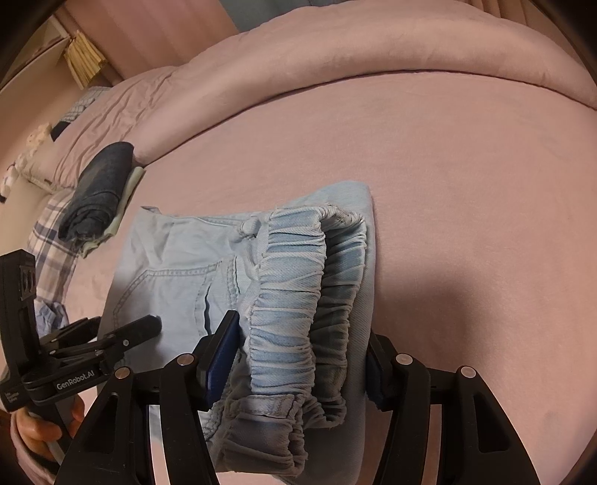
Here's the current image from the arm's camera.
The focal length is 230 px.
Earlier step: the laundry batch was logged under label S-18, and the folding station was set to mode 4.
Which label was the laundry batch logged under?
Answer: The laundry batch was logged under label S-18.
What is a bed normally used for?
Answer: A bed is normally used for sleeping or resting on.
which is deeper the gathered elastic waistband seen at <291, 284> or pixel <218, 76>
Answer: Pixel <218, 76>
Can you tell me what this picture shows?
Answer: Black grippers, one of them held by a hand at the left, are around a light blue denim garment being folded on a bed with pink bedding, with other folded clothes nearby.
